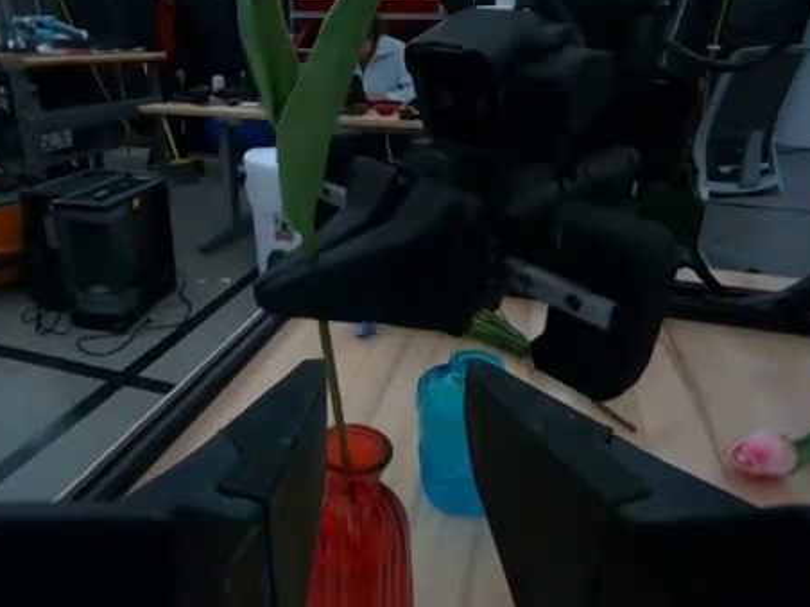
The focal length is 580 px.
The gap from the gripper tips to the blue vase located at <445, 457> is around 0.269 m.
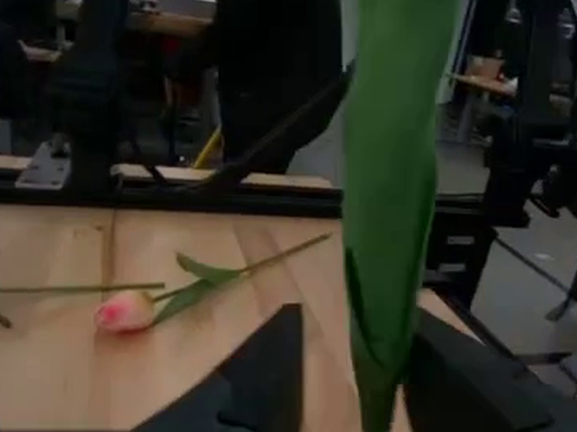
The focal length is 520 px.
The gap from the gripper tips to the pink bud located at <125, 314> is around 0.316 m.
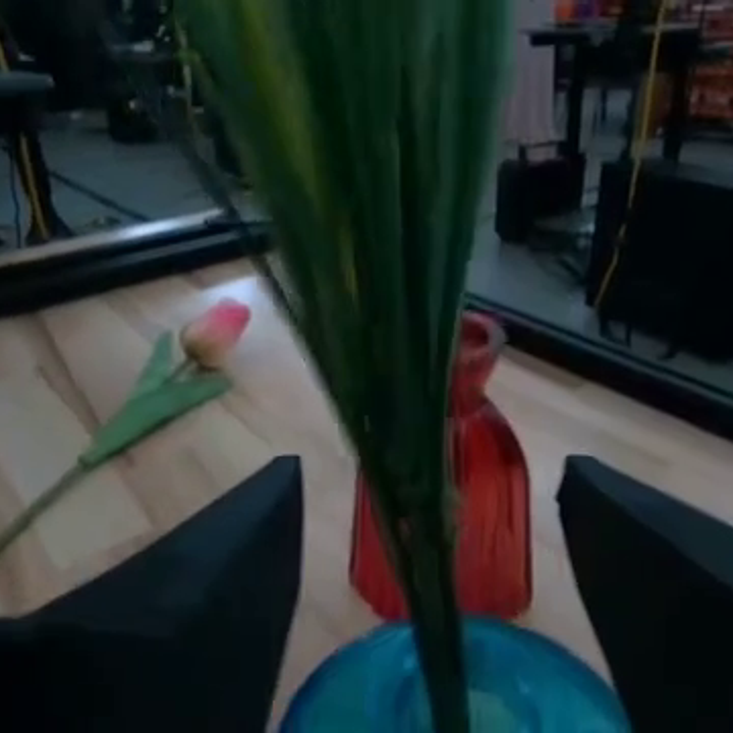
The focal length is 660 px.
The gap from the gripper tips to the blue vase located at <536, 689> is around 0.046 m.
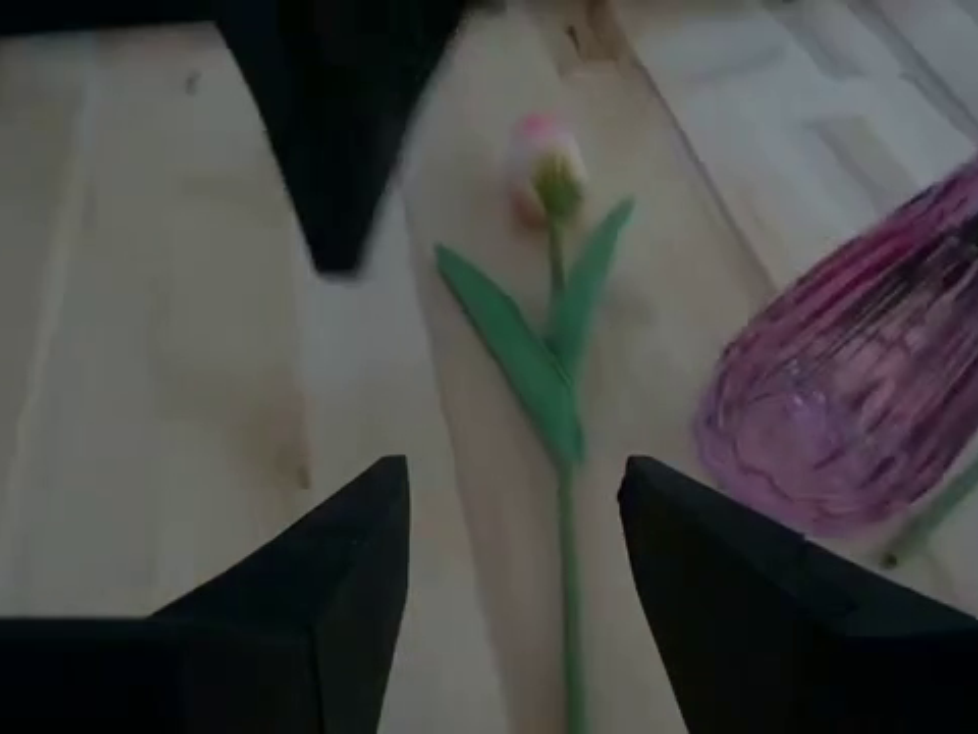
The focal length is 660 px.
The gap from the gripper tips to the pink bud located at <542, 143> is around 0.221 m.
